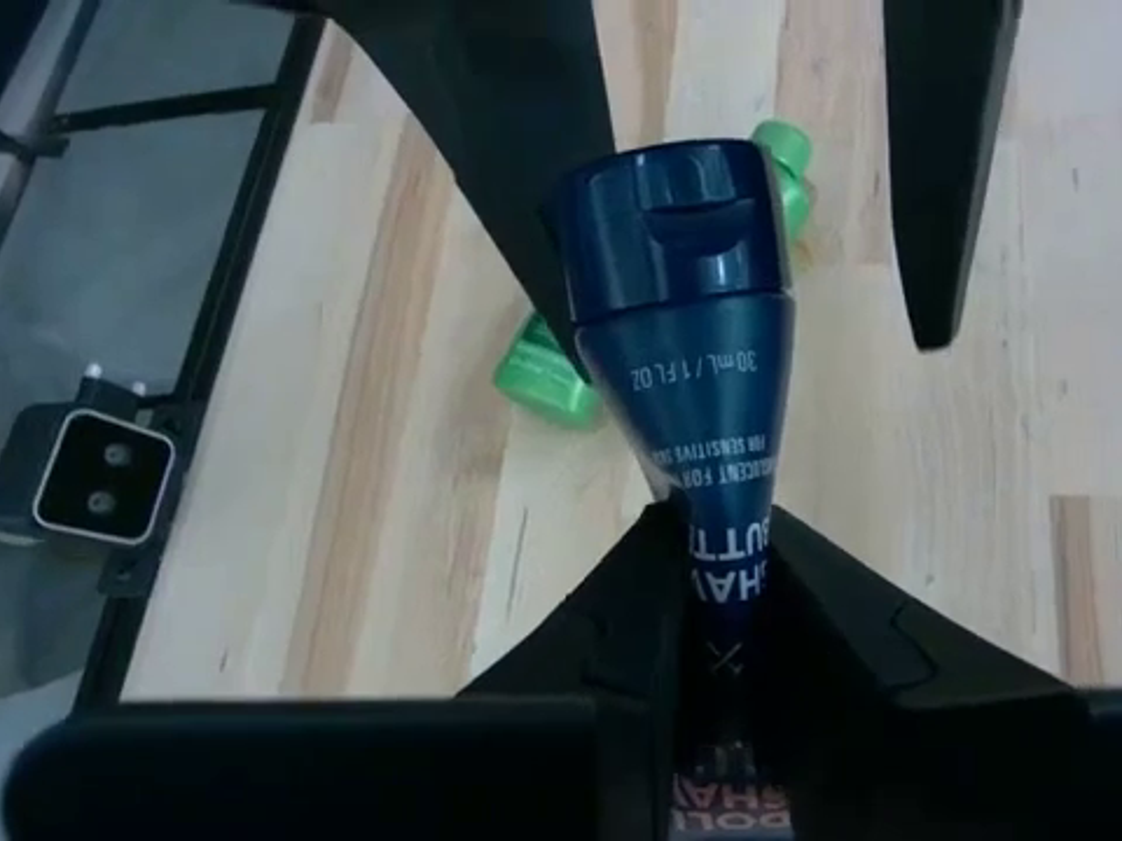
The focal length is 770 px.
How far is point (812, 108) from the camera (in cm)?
29.0
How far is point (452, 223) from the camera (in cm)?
31.7
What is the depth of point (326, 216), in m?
0.337
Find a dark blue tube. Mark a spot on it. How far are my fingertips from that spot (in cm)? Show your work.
Where the fingertips would meet: pixel (730, 548), depth ≈ 10.9 cm
Dark blue tube: pixel (667, 211), depth ≈ 8.3 cm
Ahead = object depth − fingertip depth = 8.3 − 10.9 = -2.6 cm
Right of the fingertips ≈ -0.9 cm
Down from the fingertips ≈ -4.1 cm
Distance = √(ahead² + right² + down²) = √((-2.6)² + (-0.9)² + (-4.1)²) = 4.9 cm
